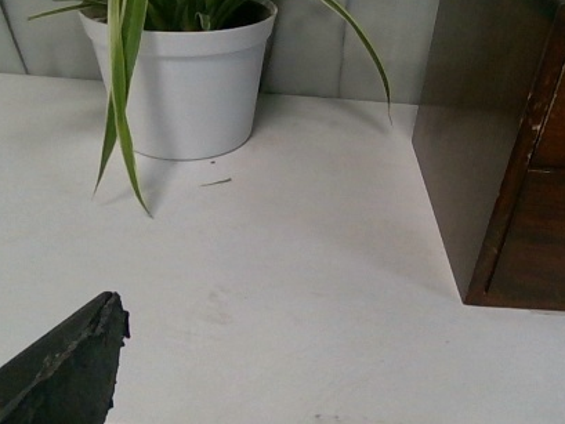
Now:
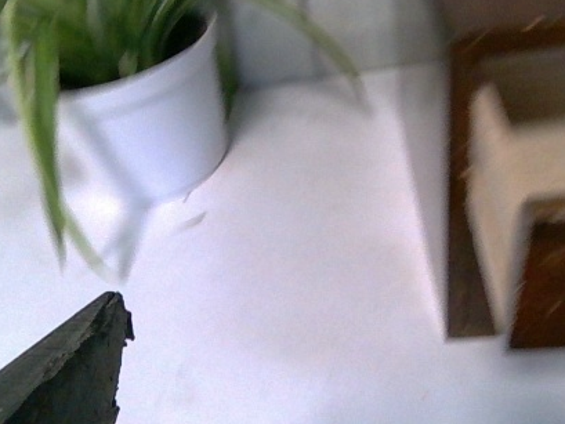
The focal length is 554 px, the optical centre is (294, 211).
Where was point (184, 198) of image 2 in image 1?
[210, 163]
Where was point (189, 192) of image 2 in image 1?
[215, 160]
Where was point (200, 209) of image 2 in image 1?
[227, 174]
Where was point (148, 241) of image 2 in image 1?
[174, 190]
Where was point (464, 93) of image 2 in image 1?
[558, 54]
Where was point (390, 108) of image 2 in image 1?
[402, 129]
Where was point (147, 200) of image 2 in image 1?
[176, 155]
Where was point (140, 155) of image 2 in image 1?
[186, 108]
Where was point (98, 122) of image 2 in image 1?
[161, 62]
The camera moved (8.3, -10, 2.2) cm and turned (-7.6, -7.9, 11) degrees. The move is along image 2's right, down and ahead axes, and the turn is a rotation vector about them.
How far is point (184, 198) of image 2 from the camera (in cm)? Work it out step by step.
Match in image 1: (210, 163)
Lens distortion: small
Corrected for the turn = (210, 163) rotated by (7.6, 7.9, -11) degrees = (271, 99)
Disparity in y = 99 − 198 = -99 px
Pixels from centre = 99 − 211 = -112 px
Depth = (focal length × move down − pixels from centre × move ahead) ÷ disparity = (554 × (-10) − (-112) × 2.2) ÷ (-99) = (-5540 − (-246.4)) ÷ (-99) = -5293.6 ÷ (-99) = 53.5 cm
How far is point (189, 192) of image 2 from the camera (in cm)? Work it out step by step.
Match in image 1: (215, 160)
Lens distortion: small
Corrected for the turn = (215, 160) rotated by (7.6, 7.9, -11) degrees = (275, 95)
Disparity in y = 95 − 192 = -97 px
Pixels from centre = 95 − 211 = -116 px
Depth = (focal length × move down − pixels from centre × move ahead) ÷ disparity = (554 × (-10) − (-116) × 2.2) ÷ (-97) = (-5540 − (-255.2)) ÷ (-97) = -5284.8 ÷ (-97) = 54.5 cm
